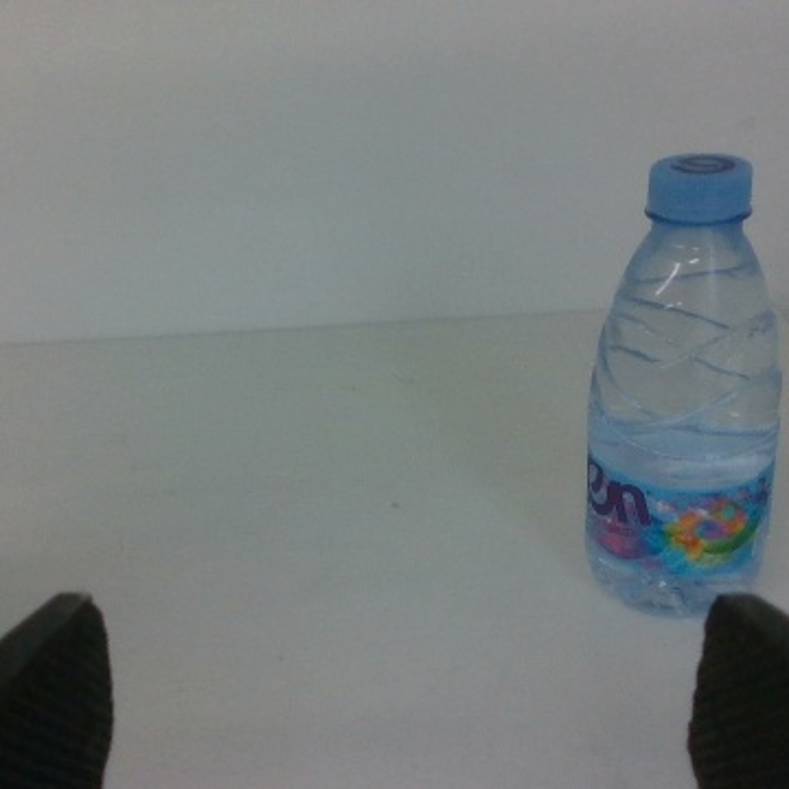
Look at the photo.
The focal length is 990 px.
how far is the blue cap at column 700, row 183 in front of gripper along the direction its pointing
21.6 cm.

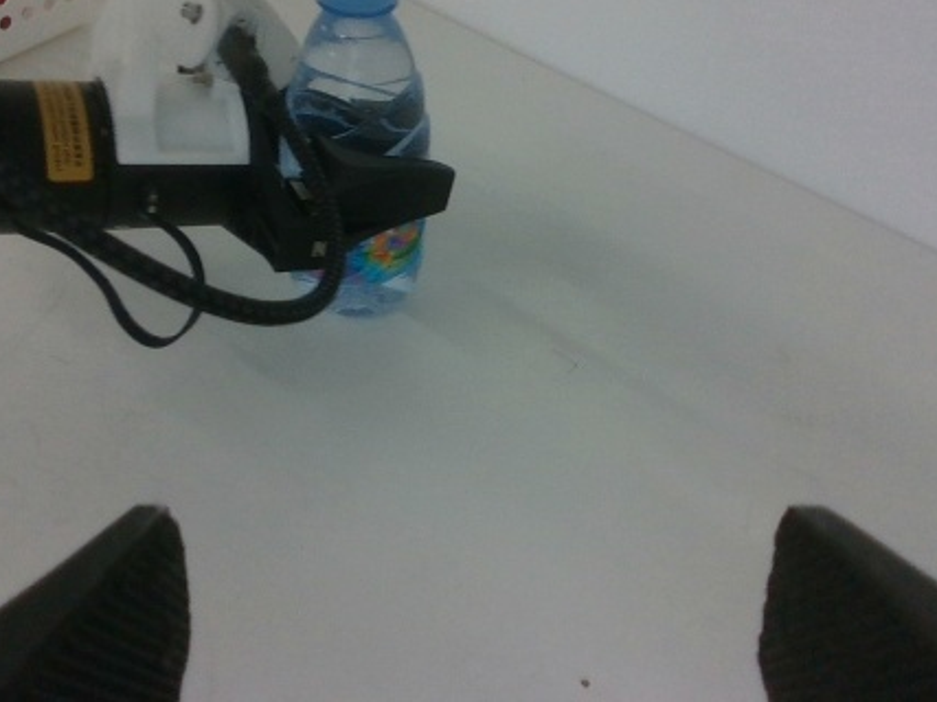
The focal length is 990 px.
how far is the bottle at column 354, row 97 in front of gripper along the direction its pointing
29.7 cm.

